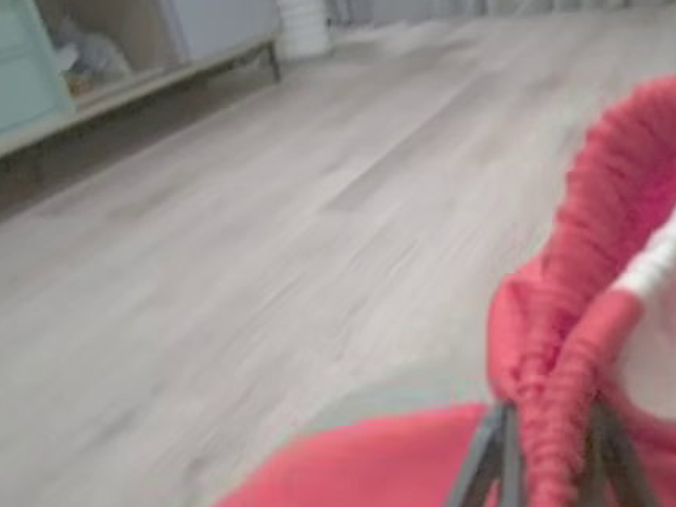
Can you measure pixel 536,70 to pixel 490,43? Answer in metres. 0.53
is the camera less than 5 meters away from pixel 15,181 yes
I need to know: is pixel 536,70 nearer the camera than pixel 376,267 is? no
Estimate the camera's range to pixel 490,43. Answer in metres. 3.01
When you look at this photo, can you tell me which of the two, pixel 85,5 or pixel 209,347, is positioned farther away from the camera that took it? pixel 85,5
